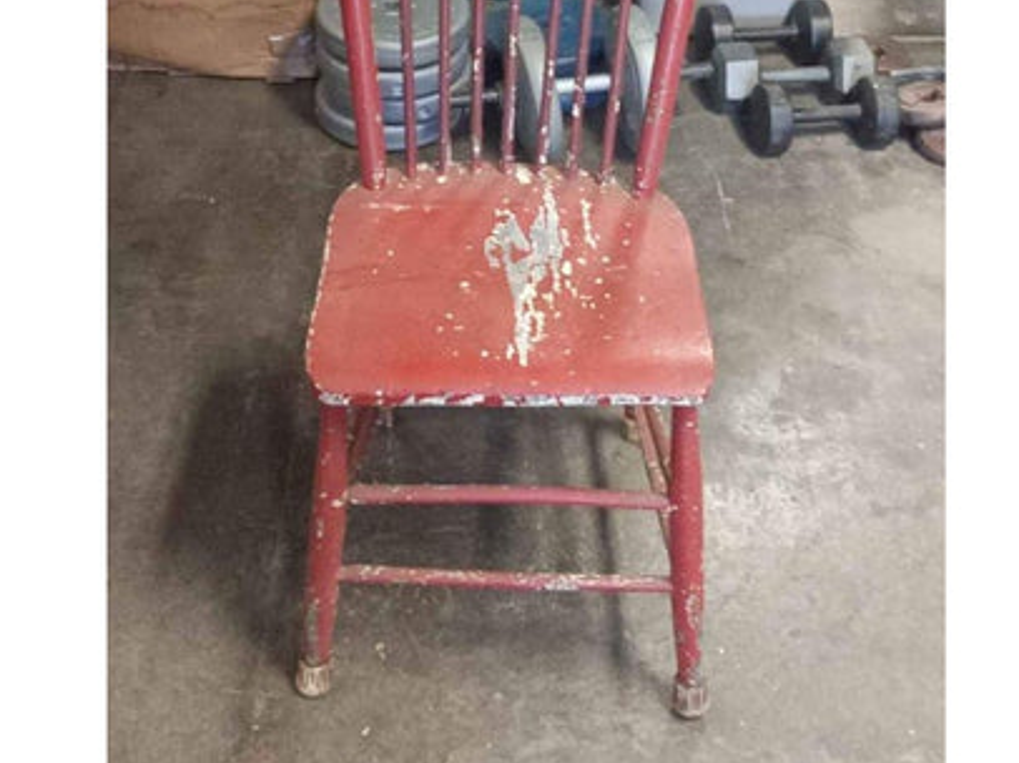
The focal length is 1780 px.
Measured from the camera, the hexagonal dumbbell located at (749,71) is 9.7 feet away.
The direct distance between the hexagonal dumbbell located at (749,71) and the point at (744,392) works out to 2.1 feet.
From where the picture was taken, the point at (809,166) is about 9.6 feet away.
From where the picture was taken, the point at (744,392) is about 8.3 feet away.
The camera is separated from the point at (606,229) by 7.0 feet.
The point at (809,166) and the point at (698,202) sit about 0.7 feet from each other.
